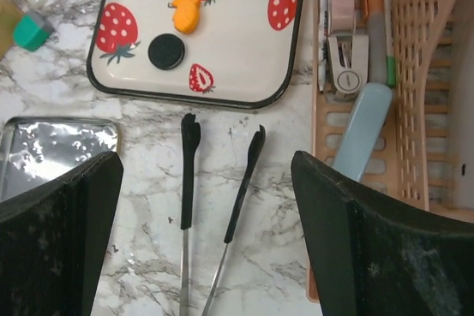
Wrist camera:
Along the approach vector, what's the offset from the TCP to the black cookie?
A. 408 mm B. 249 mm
B. 249 mm
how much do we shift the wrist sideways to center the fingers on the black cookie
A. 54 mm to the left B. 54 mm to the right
A. 54 mm to the left
